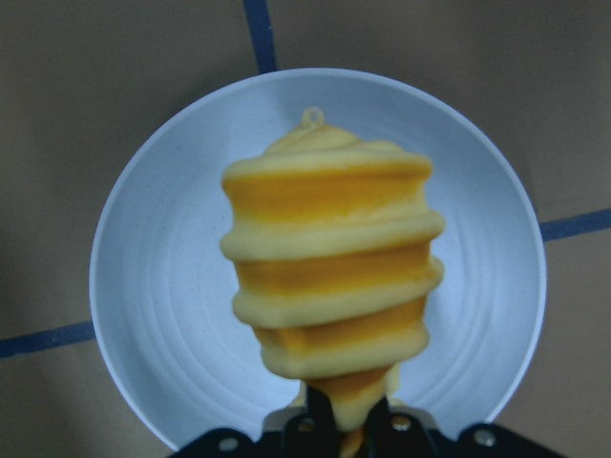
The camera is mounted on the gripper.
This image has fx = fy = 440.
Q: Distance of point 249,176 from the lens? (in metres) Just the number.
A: 0.110
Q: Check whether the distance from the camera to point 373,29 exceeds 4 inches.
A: yes
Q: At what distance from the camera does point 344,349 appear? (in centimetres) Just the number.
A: 11.1
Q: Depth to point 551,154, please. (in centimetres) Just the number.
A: 20.5
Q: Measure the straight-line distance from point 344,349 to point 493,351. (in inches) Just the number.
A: 5.2
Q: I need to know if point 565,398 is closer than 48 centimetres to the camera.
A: yes
